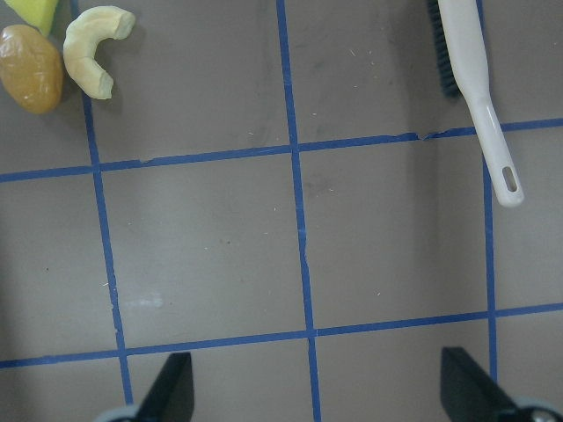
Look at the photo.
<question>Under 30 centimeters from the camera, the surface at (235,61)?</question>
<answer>nope</answer>
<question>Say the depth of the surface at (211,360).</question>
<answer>53.1 centimeters</answer>
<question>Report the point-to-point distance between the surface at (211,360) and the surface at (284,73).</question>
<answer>37.4 centimeters</answer>
